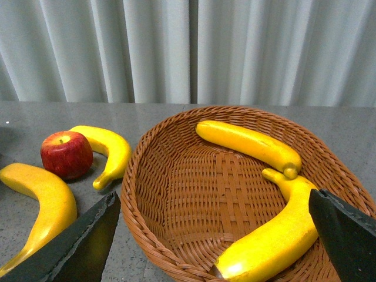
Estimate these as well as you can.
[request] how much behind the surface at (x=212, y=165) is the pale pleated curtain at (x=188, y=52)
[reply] The pale pleated curtain at (x=188, y=52) sits 22.2 centimetres further back.
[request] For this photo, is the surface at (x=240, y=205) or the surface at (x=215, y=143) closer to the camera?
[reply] The surface at (x=240, y=205), I think.
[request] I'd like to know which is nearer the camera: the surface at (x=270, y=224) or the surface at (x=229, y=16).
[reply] Should be the surface at (x=270, y=224).
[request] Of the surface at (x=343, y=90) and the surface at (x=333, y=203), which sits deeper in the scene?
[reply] That would be the surface at (x=343, y=90).
